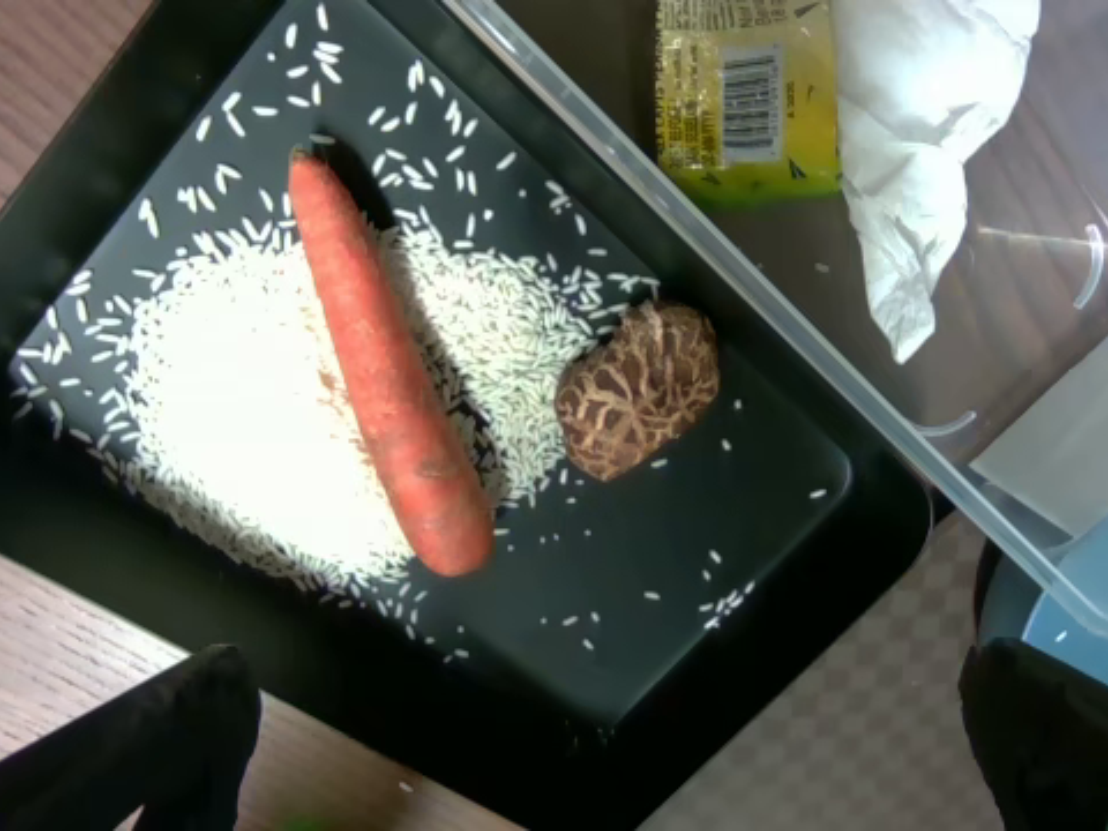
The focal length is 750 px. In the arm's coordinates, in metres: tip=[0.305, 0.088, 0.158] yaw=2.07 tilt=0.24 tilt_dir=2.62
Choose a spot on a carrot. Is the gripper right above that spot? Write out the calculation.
Carrot: at (430, 481)
Going straight down, the gripper lands at: (508, 357)
Error right in the picture ≈ -0.027 m
Error up in the picture ≈ -0.030 m
Picture right, in the arm's axes = (cos(yaw), sin(yaw)) = (cos(2.07), sin(2.07)) = (-0.479, 0.878)
Picture up, in the arm's axes = (-sin(yaw), cos(yaw)) = (-0.878, -0.479)
Move = error right * picture right + error up * picture up = -0.027 * (-0.479, 0.878) + (-0.030) * (-0.878, -0.479) = (0.039, -0.009) m
New position = tip + move = (0.305, 0.088) + (0.039, -0.009) = (0.344, 0.079) m
Length of the move = sqrt(0.039^2 + (-0.009)^2) = 0.040 m
Lined up (within 0.02 m)? 0.040 >= 0.02, so no
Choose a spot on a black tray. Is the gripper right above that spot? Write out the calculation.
Black tray: at (564, 730)
Going straight down, the gripper lands at: (508, 357)
Error right in the picture ≈ 0.018 m
Error up in the picture ≈ -0.160 m
Picture right, in the arm's axes = (cos(yaw), sin(yaw)) = (cos(2.07), sin(2.07)) = (-0.479, 0.878)
Picture up, in the arm's axes = (-sin(yaw), cos(yaw)) = (-0.878, -0.479)
Move = error right * picture right + error up * picture up = 0.018 * (-0.479, 0.878) + (-0.160) * (-0.878, -0.479) = (0.132, 0.092) m
New position = tip + move = (0.305, 0.088) + (0.132, 0.092) = (0.437, 0.180) m
Length of the move = sqrt(0.132^2 + 0.092^2) = 0.161 m
Lined up (within 0.02 m)? 0.161 >= 0.02, so no
